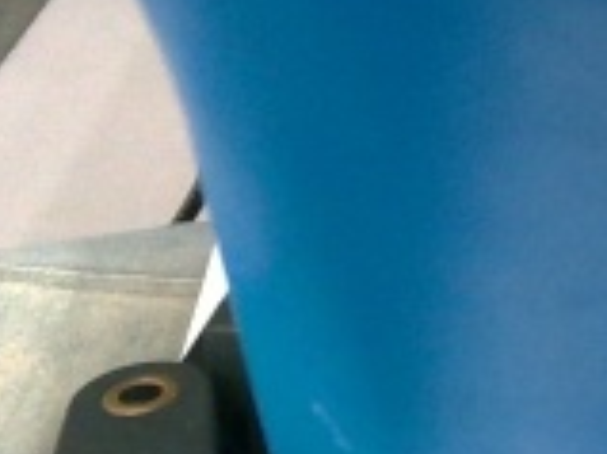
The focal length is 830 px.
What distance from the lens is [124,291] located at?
1.318 ft

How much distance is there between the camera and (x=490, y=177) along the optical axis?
0.05m

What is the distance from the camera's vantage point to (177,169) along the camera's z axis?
1.20 m

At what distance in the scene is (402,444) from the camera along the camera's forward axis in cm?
6.3

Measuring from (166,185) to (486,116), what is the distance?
1.16m

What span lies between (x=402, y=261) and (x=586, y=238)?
0.038 feet

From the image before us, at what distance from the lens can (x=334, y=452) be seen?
0.07 m

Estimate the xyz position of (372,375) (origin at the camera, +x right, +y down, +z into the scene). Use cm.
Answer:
(0.5, 1.1, 5.9)

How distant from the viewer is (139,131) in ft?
4.11

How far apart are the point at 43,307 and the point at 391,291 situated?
36.3cm

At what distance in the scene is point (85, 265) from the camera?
41.4 centimetres

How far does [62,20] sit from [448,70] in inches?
58.22

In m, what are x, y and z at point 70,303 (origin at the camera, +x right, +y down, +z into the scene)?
(-0.100, 0.033, 0.397)

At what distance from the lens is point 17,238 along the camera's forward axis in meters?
1.15

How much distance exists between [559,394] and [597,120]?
21 millimetres

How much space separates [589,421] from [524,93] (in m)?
0.03

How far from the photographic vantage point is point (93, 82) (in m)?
1.33

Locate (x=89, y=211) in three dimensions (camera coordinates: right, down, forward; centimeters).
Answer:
(-27.0, -2.1, 116.4)
